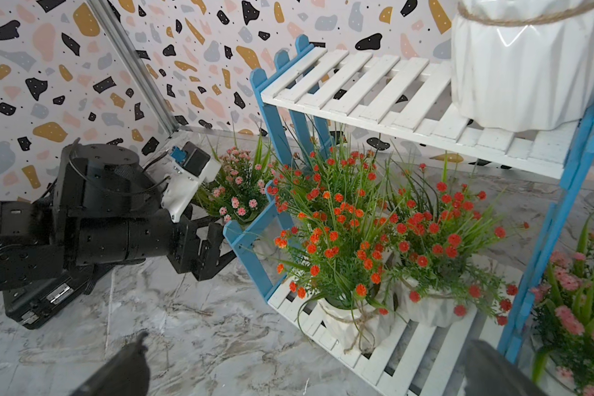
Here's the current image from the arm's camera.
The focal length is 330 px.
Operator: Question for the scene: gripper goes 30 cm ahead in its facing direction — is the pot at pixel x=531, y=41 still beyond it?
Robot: No
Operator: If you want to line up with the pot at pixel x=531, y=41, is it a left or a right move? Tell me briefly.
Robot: To center on the pot at pixel x=531, y=41, the arm must translate right.
